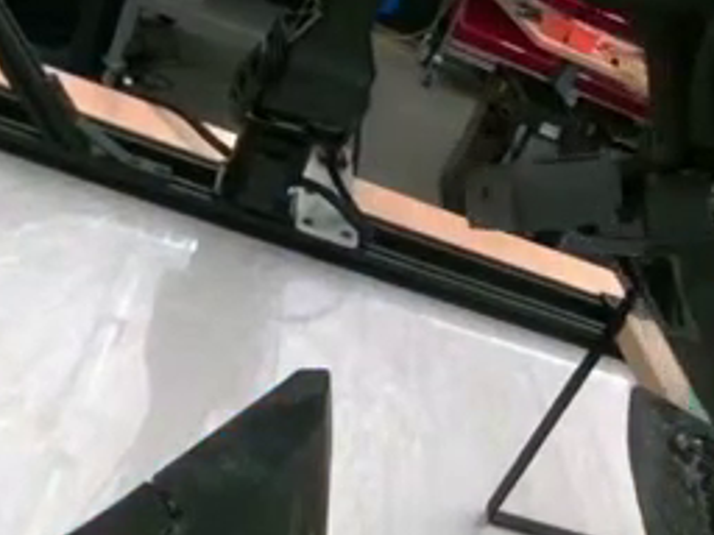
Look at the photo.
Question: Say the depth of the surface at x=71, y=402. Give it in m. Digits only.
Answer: 0.449

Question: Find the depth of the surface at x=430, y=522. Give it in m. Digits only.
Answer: 0.481

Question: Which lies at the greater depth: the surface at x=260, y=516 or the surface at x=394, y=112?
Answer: surface at x=394, y=112

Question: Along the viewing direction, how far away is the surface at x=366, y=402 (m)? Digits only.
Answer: 0.545

